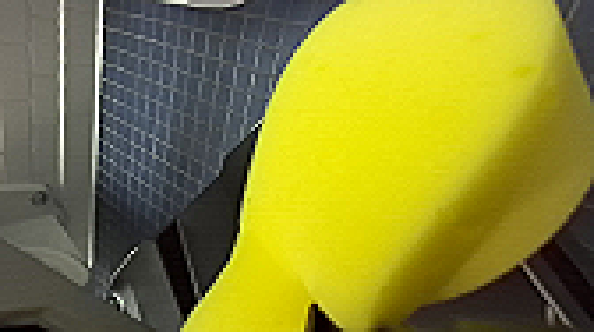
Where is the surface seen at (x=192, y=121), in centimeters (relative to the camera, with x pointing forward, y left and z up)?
(77.5, 24.0, 11.8)

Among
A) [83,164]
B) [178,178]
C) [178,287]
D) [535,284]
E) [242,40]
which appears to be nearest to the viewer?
[535,284]

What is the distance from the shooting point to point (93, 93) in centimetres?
99.5

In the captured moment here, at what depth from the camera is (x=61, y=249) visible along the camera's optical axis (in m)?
0.911

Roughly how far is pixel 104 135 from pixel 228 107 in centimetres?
56.1

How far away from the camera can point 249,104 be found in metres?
0.672

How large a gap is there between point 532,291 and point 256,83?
1.868ft

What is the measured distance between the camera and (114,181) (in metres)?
1.026

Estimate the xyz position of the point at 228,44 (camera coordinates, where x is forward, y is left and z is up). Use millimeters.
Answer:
(679, 133, 275)

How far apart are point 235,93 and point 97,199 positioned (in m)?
0.770

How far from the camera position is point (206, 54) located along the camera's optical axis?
2.350 ft

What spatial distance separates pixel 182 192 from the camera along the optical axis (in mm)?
839

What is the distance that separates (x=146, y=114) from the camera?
871 mm

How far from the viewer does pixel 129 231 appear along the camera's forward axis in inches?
40.45

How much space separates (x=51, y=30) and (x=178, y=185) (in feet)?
1.880

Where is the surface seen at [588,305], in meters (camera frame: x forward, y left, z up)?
(0.236, -0.232, -0.106)

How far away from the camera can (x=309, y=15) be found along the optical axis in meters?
0.565

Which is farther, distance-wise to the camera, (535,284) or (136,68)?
(136,68)

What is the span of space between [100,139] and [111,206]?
0.233 m

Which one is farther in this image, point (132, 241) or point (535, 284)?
point (132, 241)

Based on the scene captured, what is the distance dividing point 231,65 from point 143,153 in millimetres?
422

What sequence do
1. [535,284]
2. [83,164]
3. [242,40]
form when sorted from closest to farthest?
1. [535,284]
2. [242,40]
3. [83,164]

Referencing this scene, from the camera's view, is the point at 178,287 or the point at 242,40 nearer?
the point at 178,287
